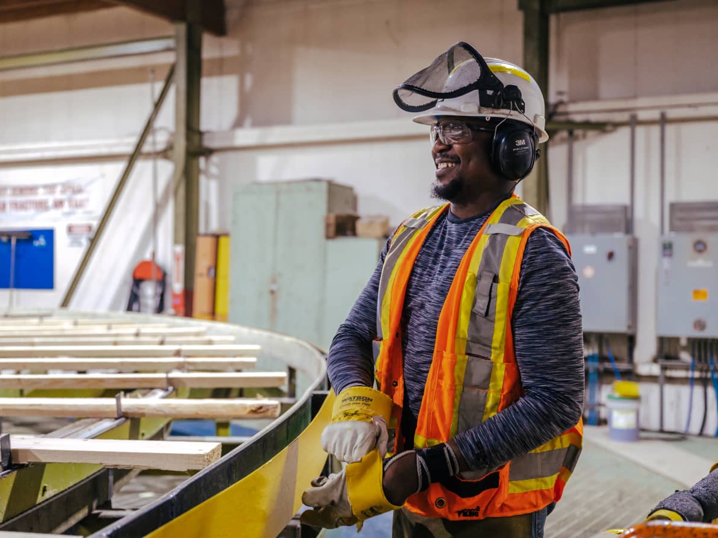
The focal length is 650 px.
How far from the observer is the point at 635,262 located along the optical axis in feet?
20.6

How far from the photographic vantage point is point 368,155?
7.31m

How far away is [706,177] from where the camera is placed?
20.2ft

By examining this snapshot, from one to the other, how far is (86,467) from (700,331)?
5505mm

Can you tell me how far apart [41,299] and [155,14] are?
426 centimetres

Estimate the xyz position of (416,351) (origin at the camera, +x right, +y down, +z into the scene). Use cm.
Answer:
(12, 18, 139)

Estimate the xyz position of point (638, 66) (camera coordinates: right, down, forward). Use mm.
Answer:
(2754, -1995, 6397)

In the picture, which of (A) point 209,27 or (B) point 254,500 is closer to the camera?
(B) point 254,500

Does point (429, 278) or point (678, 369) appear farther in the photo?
point (678, 369)

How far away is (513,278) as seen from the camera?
4.04ft

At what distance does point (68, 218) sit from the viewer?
8.81 meters

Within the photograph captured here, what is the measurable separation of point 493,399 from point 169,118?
309 inches

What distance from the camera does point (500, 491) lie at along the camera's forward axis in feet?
4.22

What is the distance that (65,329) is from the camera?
369 cm

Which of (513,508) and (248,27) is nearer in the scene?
(513,508)

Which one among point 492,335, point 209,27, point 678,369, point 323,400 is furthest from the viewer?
point 209,27

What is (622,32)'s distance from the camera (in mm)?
6438

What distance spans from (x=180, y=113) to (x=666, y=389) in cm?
612

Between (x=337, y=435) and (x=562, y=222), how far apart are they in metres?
5.80

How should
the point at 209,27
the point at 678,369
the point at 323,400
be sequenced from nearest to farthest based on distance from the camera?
the point at 323,400 < the point at 678,369 < the point at 209,27

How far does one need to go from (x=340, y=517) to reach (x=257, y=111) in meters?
7.22

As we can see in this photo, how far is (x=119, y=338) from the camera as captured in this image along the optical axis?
3265 mm

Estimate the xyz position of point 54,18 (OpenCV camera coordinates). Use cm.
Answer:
(-426, -351, 900)
